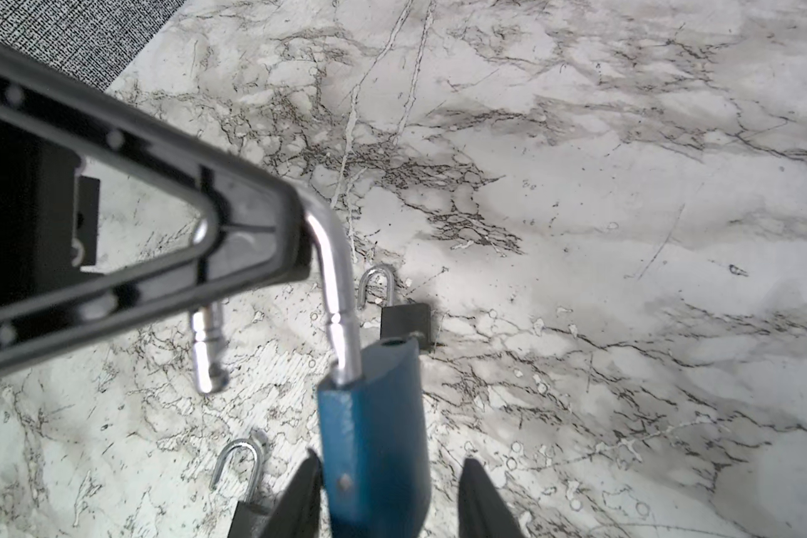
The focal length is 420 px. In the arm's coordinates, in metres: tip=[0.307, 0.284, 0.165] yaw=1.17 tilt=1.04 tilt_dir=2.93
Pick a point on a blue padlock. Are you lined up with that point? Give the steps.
Blue padlock: at (370, 413)
Spot straight below the gripper: (388, 482)
Offset right in the image ≈ 0.006 m (measured in the arm's xy plane; from this camera angle, the point appears left of the landing spot)
Offset up in the image ≈ 0.009 m
Image right, in the arm's axes = (cos(yaw), sin(yaw)) = (cos(1.17), sin(1.17)) = (0.390, 0.921)
Image up, in the arm's axes = (-sin(yaw), cos(yaw)) = (-0.921, 0.390)
Move = offset right × image right + offset up × image up = 0.006 × (0.390, 0.921) + 0.009 × (-0.921, 0.390) = (-0.006, 0.009) m
Goal = tip + move = (0.307, 0.284) + (-0.006, 0.009) = (0.301, 0.293) m
Distance to move = √((-0.006)² + 0.009²) = 0.011 m
Lined up (within 0.02 m)? 0.011 < 0.02, so yes
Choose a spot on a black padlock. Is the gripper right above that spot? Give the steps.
Black padlock: at (249, 520)
Spot straight below the gripper: (388, 482)
Offset right in the image ≈ -0.127 m
Offset up in the image ≈ -0.007 m
Image right, in the arm's axes = (cos(yaw), sin(yaw)) = (cos(1.17), sin(1.17)) = (0.390, 0.921)
Image up, in the arm's axes = (-sin(yaw), cos(yaw)) = (-0.921, 0.390)
Move = offset right × image right + offset up × image up = -0.127 × (0.390, 0.921) + (-0.007) × (-0.921, 0.390) = (-0.043, -0.120) m
Goal = tip + move = (0.307, 0.284) + (-0.043, -0.120) = (0.264, 0.164) m
Distance to move = √((-0.043)² + (-0.120)²) = 0.127 m
Lined up (within 0.02 m)? 0.127 ≥ 0.02, so no
